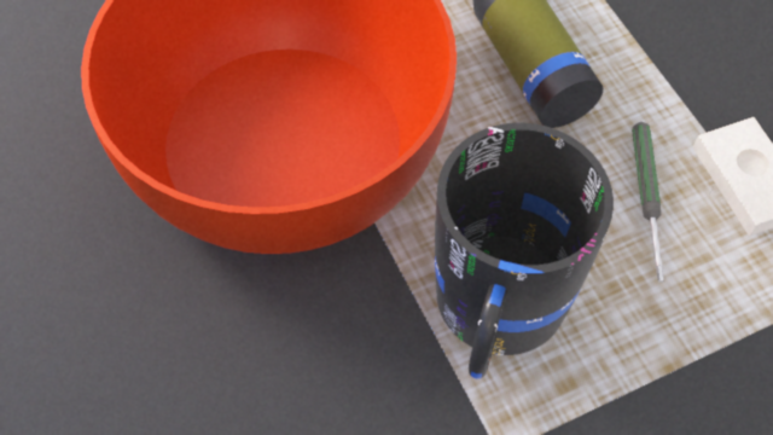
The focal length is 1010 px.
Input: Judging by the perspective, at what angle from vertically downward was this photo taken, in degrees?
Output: 30
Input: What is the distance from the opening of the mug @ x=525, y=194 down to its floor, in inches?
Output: 4.3
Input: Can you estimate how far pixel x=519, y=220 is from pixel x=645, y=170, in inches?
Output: 3.9
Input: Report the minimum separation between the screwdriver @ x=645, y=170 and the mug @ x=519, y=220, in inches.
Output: 2.2
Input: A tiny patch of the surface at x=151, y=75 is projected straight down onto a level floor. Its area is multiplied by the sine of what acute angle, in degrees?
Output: 28
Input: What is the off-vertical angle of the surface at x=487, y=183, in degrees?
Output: 2
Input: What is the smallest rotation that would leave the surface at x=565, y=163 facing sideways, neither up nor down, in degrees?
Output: 1
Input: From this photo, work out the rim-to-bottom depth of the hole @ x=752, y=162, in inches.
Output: 0.2
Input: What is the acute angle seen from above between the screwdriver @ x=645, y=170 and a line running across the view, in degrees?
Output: 89
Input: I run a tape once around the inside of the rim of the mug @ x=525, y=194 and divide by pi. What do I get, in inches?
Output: 3.2
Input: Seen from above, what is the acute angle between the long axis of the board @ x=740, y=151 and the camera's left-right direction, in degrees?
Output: 69
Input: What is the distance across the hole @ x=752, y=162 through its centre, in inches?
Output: 0.8
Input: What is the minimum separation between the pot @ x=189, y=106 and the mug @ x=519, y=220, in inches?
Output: 1.0
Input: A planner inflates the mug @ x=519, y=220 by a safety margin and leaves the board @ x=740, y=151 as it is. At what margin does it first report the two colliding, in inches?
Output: 4.8
